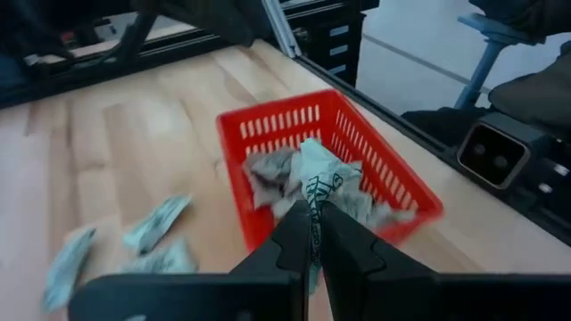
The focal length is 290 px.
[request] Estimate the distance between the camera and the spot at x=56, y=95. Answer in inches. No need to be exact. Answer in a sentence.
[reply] The spot at x=56, y=95 lies at roughly 16 inches from the camera.
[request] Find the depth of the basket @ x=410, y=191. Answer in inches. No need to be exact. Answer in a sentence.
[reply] The basket @ x=410, y=191 is at a depth of 7 inches.
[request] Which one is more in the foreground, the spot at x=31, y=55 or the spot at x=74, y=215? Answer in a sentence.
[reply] Comparing the spot at x=31, y=55 and the spot at x=74, y=215, the smaller distance from the camera belongs to the spot at x=74, y=215.
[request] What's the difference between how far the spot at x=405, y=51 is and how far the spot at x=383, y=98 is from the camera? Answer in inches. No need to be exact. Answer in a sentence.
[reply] Behind the spot at x=383, y=98, at a greater camera distance, sits the spot at x=405, y=51, by 16 inches.
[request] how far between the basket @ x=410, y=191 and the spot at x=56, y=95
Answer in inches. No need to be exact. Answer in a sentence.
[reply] A string stretched from the basket @ x=410, y=191 to the spot at x=56, y=95 would measure 19 inches.
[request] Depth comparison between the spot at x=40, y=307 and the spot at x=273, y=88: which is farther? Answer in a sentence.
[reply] For the spot at x=40, y=307 versus the spot at x=273, y=88, the deeper object is the spot at x=273, y=88.
